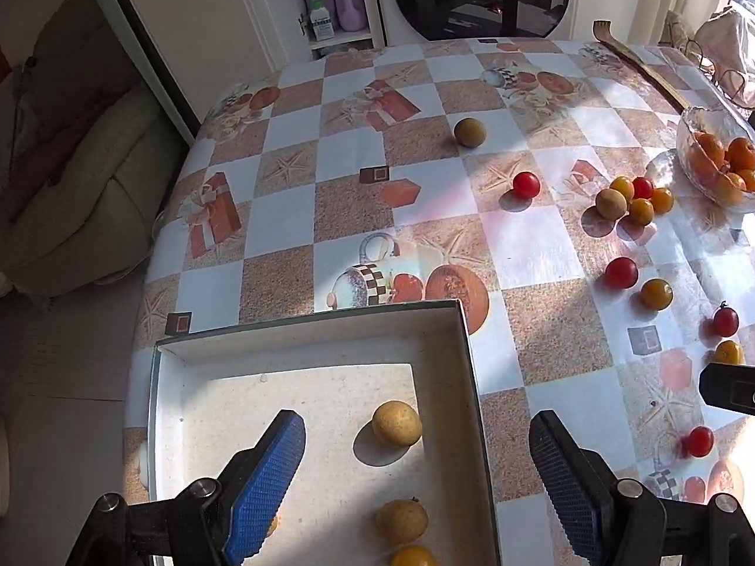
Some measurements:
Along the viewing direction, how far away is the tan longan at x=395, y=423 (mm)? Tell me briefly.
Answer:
The range from the camera to the tan longan at x=395, y=423 is 186 mm.
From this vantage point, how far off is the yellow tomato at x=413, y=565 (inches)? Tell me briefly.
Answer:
The distance from the camera to the yellow tomato at x=413, y=565 is 6.2 in.
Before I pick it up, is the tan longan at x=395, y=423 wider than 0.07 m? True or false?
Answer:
False
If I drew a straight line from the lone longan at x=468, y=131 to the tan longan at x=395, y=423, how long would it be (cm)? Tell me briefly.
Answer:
Going straight from the lone longan at x=468, y=131 to the tan longan at x=395, y=423 covers 23.9 cm.
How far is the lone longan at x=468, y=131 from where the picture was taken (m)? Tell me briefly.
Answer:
In camera coordinates, the lone longan at x=468, y=131 has a depth of 0.276 m.
